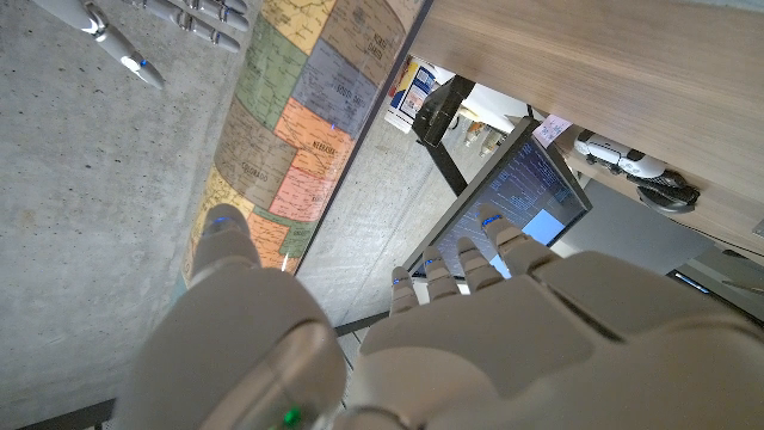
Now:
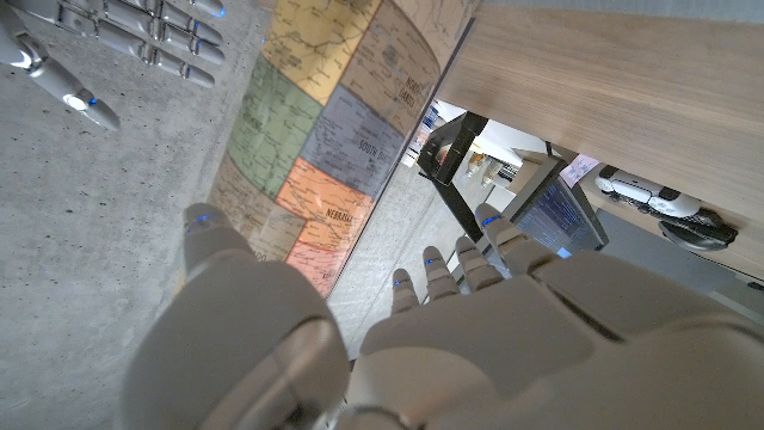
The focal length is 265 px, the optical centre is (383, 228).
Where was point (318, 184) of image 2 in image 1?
[305, 120]
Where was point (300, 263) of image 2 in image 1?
[293, 184]
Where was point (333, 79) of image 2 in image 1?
[315, 34]
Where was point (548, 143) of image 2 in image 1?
[529, 107]
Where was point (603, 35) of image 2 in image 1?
[535, 0]
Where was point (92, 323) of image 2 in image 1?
[113, 271]
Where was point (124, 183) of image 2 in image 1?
[136, 141]
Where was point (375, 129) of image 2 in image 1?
[349, 76]
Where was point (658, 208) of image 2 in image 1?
[626, 169]
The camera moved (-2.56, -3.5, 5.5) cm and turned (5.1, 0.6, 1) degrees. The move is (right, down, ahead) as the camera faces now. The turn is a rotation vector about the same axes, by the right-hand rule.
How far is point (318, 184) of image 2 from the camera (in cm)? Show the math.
Same point in image 1: (305, 120)
Lens distortion: small, but non-square pixels can throw off triangulation
Estimated depth ≈ 16.3 cm
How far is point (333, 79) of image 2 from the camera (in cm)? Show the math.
Same point in image 1: (315, 34)
Lens distortion: small, but non-square pixels can throw off triangulation
Estimated depth ≈ 14.5 cm
